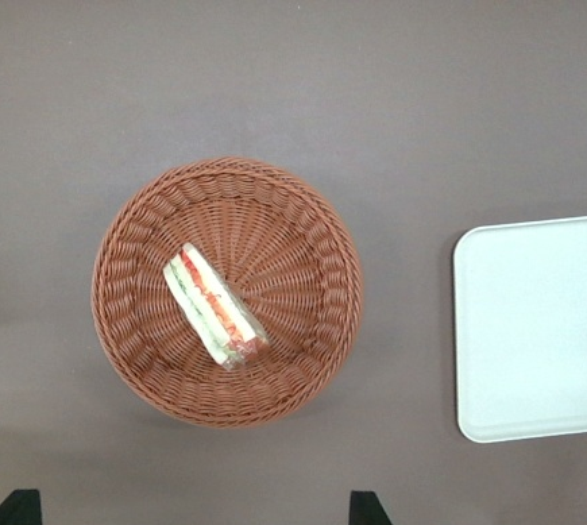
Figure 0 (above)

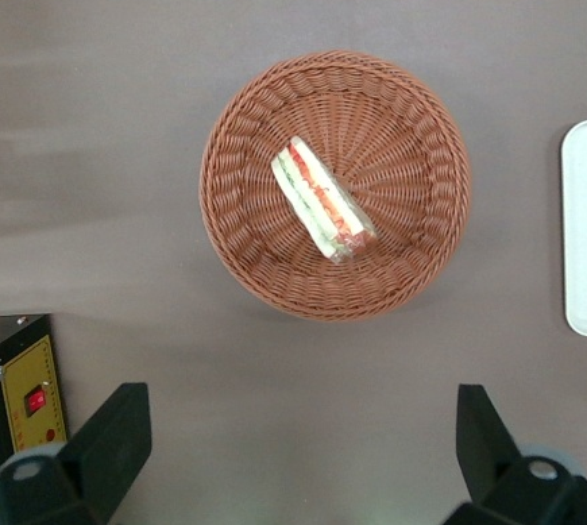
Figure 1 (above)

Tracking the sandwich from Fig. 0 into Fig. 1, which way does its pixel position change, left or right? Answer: Right.
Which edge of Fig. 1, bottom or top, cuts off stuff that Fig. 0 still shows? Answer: Top.
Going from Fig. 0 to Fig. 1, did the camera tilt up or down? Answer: Down.
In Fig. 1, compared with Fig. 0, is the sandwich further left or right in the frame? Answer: Right.
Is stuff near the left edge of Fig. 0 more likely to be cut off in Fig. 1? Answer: No.
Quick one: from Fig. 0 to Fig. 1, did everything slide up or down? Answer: Up.
